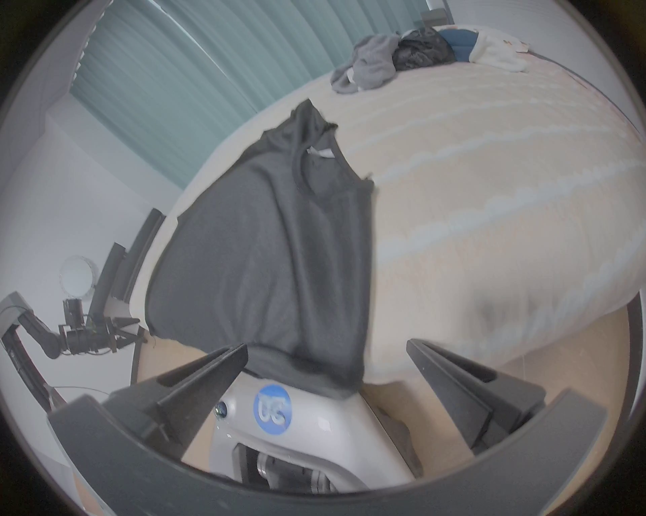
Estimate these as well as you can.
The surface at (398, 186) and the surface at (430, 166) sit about 0.036 metres from each other.
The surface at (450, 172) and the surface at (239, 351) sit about 0.194 metres from each other.
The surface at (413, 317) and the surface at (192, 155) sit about 2.490 metres from each other.
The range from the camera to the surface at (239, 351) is 0.082 metres.
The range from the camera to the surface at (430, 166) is 0.124 metres.
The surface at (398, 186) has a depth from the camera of 0.132 metres.
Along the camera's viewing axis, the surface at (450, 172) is 0.113 metres out.
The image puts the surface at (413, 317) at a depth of 0.090 metres.
